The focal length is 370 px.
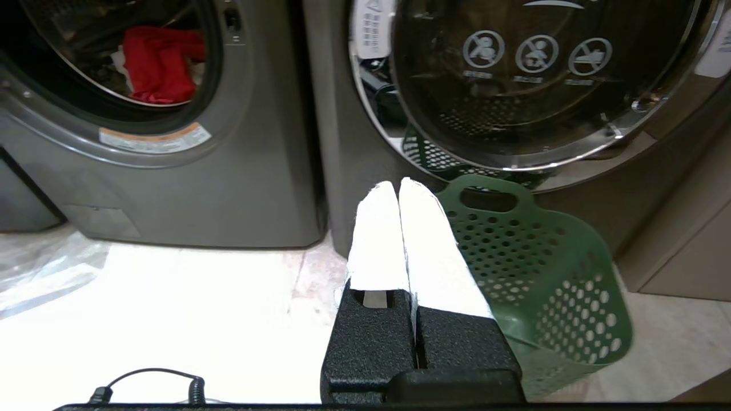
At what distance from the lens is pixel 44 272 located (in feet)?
3.002

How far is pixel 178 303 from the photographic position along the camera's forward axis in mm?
858

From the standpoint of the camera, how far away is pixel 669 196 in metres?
0.727

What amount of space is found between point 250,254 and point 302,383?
0.362 m

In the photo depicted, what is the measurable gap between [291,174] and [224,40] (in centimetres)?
27.7

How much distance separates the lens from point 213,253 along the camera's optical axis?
3.135 feet

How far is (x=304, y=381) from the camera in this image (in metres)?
0.736

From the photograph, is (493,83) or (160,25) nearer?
(493,83)

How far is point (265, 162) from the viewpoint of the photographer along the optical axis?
0.745 metres

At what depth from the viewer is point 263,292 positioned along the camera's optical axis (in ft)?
2.885

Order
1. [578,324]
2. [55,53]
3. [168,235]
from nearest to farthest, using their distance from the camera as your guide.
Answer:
[578,324] → [55,53] → [168,235]

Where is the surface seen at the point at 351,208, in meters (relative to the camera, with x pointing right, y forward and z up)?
(-0.033, 0.790, -0.001)

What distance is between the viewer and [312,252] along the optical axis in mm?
960

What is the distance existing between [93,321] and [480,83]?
0.947 m

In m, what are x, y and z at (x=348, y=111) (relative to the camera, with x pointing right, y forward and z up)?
(-0.031, 0.620, 0.161)

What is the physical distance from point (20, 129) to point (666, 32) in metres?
1.114

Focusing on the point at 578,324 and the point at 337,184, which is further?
the point at 337,184

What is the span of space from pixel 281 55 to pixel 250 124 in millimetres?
148

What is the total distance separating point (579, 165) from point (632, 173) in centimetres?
11.1

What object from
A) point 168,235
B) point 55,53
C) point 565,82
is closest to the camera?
point 565,82

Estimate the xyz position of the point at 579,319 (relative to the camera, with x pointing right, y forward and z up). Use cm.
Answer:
(36.0, 61.9, -18.9)

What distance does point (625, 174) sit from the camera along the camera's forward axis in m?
0.646

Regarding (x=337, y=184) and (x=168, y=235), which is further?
(x=168, y=235)
